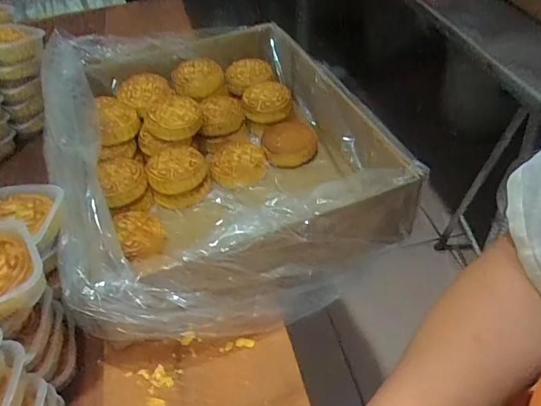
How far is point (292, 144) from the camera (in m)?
0.594
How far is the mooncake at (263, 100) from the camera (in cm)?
63.1
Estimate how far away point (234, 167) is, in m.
0.568
